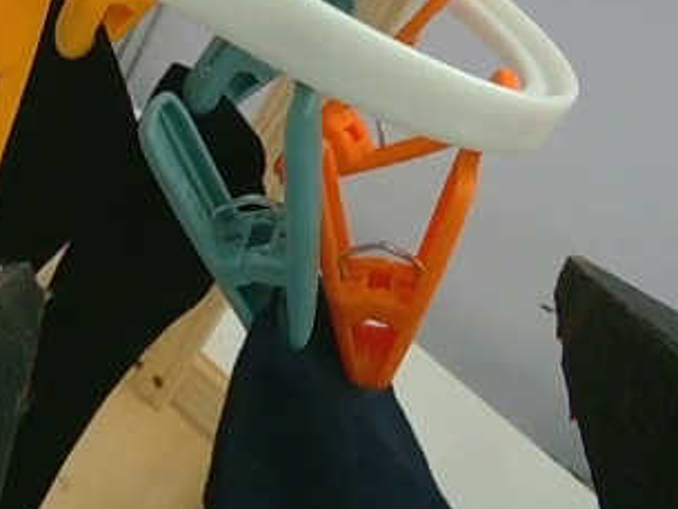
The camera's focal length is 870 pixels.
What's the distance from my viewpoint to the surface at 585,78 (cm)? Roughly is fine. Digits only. 82
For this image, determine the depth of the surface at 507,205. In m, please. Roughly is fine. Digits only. 0.90
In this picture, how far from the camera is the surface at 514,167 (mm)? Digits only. 883
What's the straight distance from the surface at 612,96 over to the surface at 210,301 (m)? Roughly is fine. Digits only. 0.44
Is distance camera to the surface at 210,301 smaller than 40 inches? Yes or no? Yes
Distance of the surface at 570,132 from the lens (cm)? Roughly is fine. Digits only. 85
